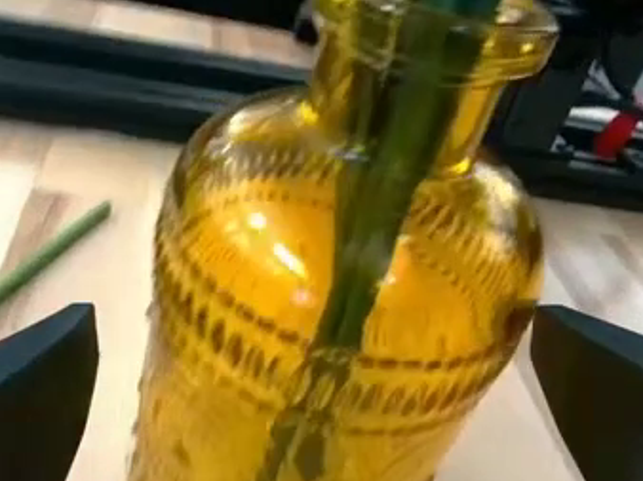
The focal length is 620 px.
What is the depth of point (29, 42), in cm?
30.6
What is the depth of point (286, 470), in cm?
9.4
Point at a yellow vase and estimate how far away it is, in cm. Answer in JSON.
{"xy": [244, 255], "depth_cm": 8.2}
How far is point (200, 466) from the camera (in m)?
0.100
